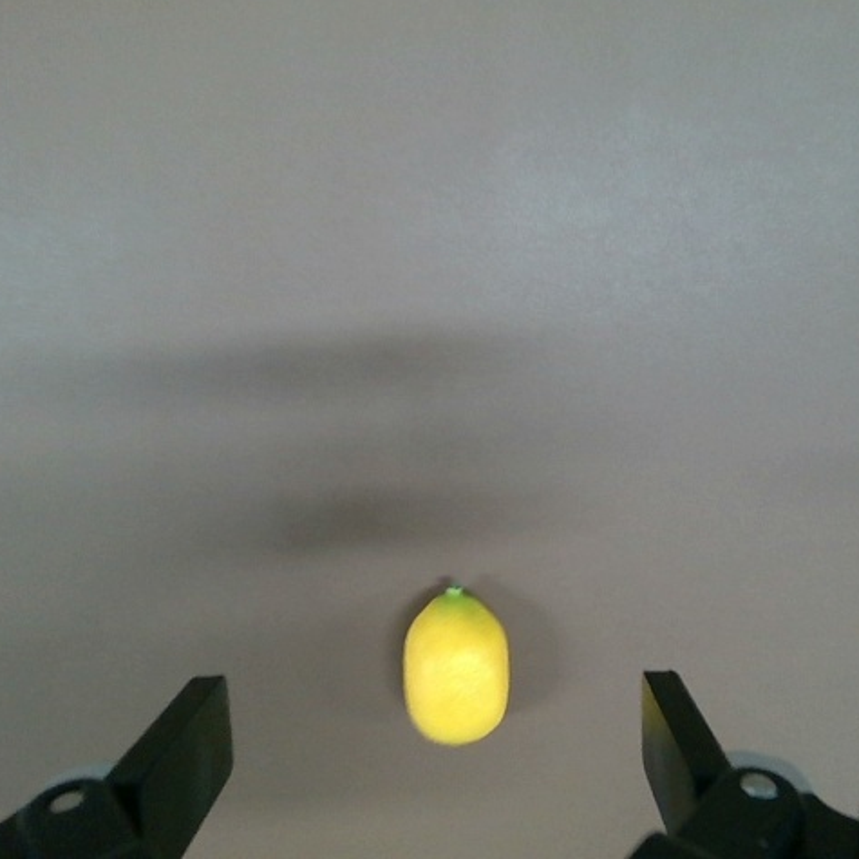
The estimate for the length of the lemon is 8.7 centimetres.
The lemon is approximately 5.9 centimetres in width.
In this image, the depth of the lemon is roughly 38.0 centimetres.
